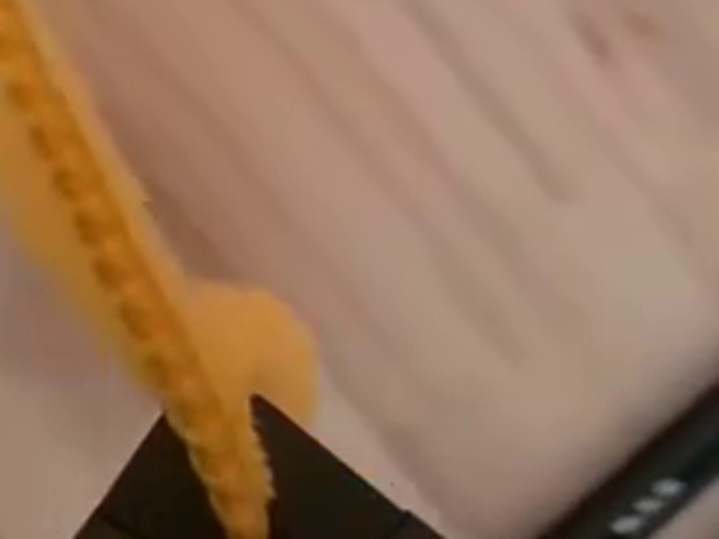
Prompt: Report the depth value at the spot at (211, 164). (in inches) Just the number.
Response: 14.3

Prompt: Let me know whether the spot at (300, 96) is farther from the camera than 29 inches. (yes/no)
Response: no

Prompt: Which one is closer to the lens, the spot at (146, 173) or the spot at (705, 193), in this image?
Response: spot at (146, 173)

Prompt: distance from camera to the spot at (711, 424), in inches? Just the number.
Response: 15.7

